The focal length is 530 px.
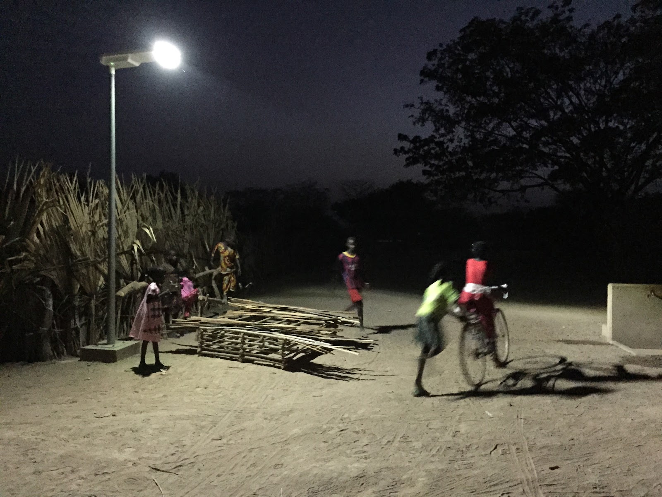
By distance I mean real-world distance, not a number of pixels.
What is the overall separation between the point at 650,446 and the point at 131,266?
7.90 meters

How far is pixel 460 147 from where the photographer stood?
76.0ft

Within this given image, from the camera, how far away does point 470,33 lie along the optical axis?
21.8m

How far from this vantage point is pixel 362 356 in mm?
8438

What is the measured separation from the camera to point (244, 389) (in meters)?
6.74

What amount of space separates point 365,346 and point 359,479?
489cm

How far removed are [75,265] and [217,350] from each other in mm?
2524

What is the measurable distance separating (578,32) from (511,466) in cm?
2013

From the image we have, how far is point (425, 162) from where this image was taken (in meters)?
24.2

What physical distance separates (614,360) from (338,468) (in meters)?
5.44

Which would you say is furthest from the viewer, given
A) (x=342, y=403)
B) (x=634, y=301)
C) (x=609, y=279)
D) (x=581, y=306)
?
(x=609, y=279)

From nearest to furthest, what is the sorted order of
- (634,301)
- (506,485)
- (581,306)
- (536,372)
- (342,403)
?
(506,485), (342,403), (536,372), (634,301), (581,306)

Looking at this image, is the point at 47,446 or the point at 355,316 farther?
the point at 355,316

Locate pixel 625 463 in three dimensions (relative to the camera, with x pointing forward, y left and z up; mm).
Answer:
(4402, -2446, -1783)

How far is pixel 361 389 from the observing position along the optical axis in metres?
6.73

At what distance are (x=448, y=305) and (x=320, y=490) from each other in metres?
2.74

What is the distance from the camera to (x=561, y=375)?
7102mm

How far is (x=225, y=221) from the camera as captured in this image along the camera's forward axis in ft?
48.4

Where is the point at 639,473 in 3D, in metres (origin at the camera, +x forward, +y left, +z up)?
(4.20, -2.45, -1.78)

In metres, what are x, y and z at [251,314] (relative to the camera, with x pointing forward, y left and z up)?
(9.25, 1.38, -1.15)

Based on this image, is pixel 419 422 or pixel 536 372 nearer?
pixel 419 422

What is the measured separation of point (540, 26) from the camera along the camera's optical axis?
66.9 feet

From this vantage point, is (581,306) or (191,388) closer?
(191,388)
